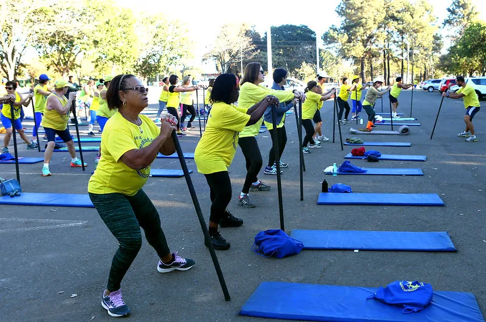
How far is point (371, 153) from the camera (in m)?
10.27
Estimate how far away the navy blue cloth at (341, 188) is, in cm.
724.2
